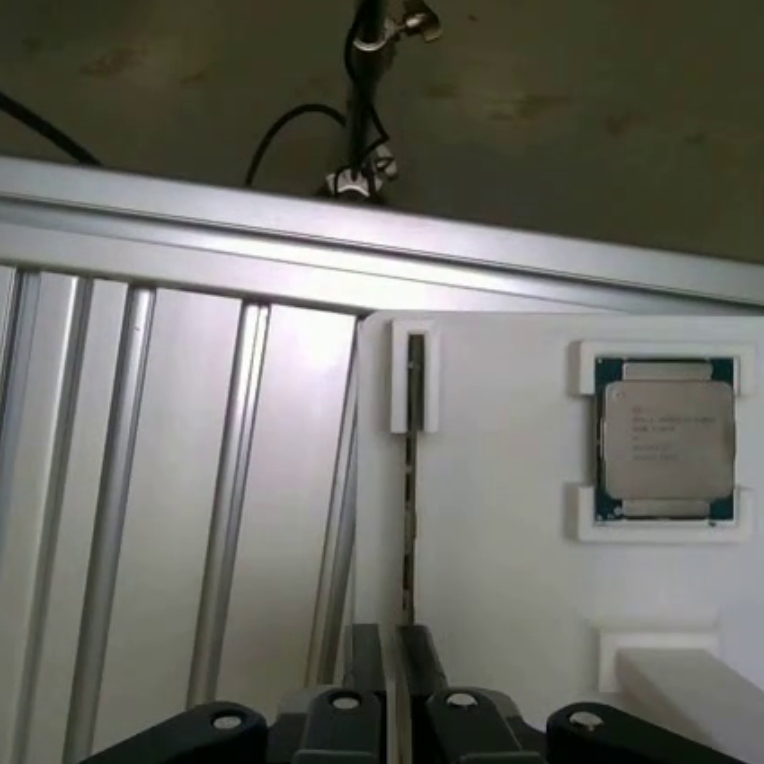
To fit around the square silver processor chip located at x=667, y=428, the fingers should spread 41 millimeters.
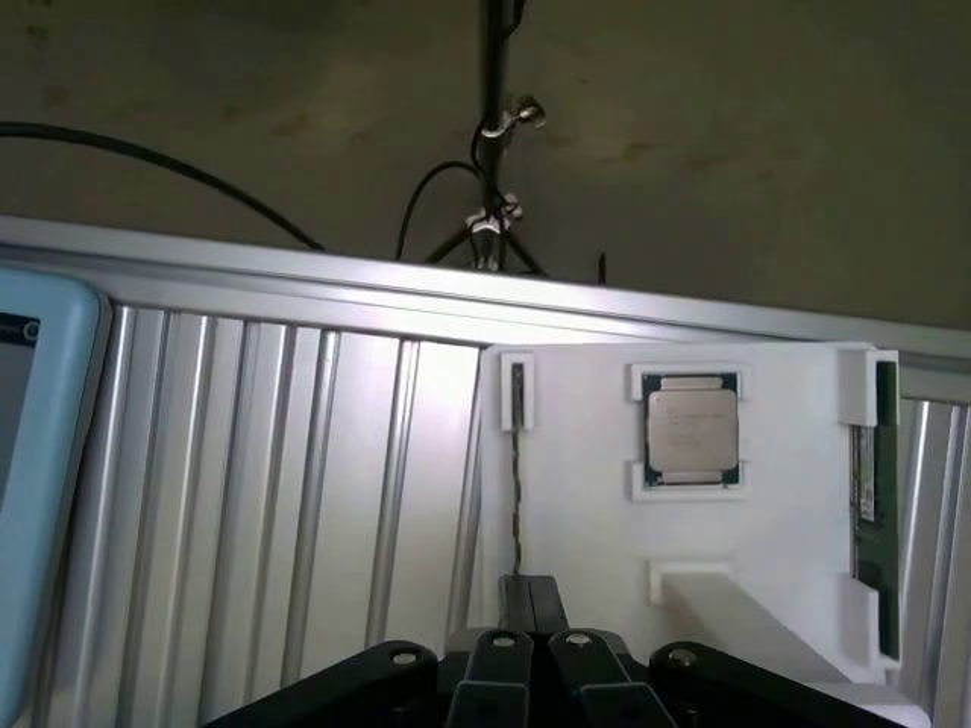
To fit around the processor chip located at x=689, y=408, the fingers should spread 42 millimeters.
